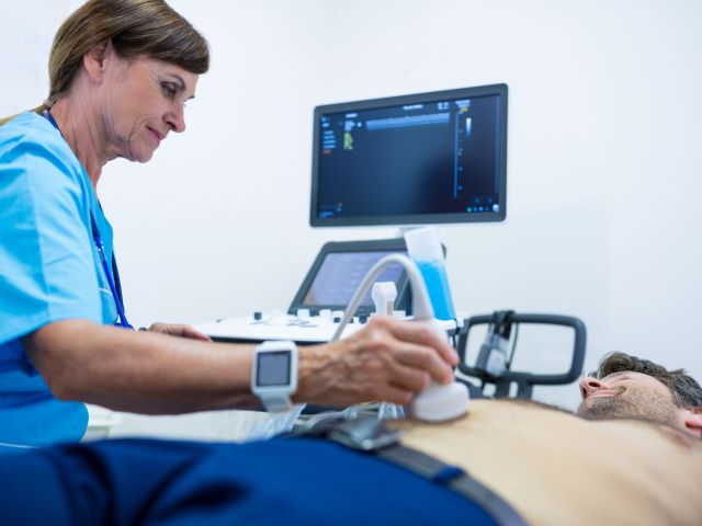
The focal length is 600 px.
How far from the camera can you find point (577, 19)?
2.05m

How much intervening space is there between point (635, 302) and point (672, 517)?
4.48 feet

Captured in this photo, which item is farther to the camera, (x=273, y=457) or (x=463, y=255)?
(x=463, y=255)

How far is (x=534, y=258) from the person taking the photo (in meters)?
2.08

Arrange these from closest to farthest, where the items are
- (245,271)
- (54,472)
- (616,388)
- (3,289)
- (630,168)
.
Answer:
(54,472)
(3,289)
(616,388)
(630,168)
(245,271)

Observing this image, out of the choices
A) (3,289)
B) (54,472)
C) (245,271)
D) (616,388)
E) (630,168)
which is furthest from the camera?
(245,271)

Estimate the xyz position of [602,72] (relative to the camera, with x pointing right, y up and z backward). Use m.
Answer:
(0.84, 0.64, -2.00)

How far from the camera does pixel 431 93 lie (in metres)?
1.81

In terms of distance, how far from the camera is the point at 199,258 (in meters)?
2.20

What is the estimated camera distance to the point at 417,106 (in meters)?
1.84

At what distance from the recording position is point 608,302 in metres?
1.95

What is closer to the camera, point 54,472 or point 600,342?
point 54,472

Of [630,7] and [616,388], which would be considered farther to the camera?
[630,7]

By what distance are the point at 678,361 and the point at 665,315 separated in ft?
0.48

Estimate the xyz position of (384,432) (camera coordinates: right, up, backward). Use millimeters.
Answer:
(35, -179, -630)

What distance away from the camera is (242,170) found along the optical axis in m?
2.32

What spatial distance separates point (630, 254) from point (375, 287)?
98 centimetres

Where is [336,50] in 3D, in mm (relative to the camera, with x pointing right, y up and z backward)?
(-64, 920, -2582)

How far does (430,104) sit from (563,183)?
581mm

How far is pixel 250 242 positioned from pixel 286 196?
264 millimetres

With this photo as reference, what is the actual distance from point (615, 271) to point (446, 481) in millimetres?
1599

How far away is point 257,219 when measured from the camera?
2.36 meters

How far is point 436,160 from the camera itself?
5.94ft
